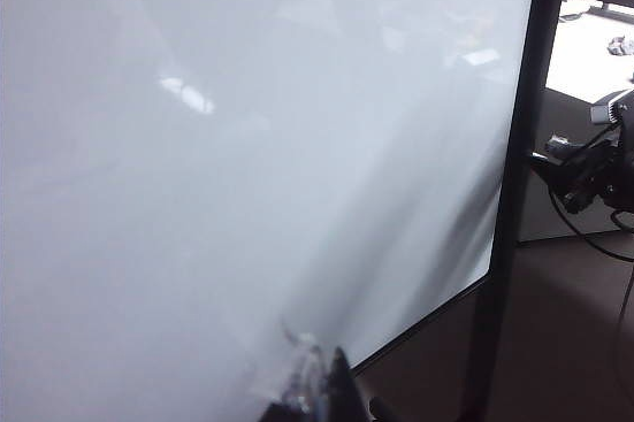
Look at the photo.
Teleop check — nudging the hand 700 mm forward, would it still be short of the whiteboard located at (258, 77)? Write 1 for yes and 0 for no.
0
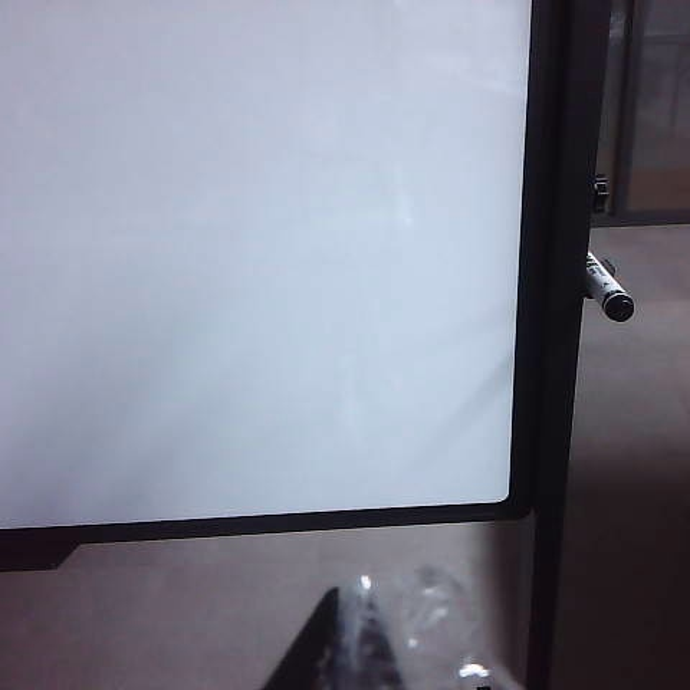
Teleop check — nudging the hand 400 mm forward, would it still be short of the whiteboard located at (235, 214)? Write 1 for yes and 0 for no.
0
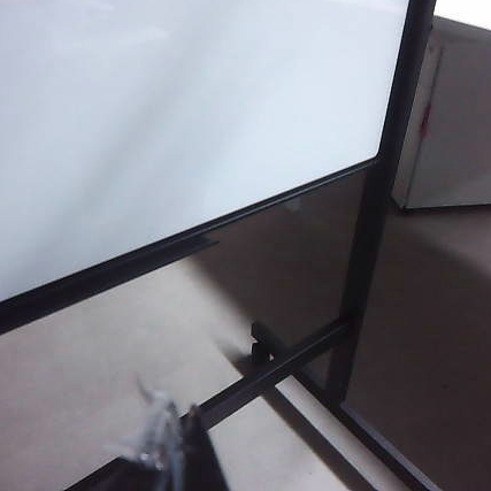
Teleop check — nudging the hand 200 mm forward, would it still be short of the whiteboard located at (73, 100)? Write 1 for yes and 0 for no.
1
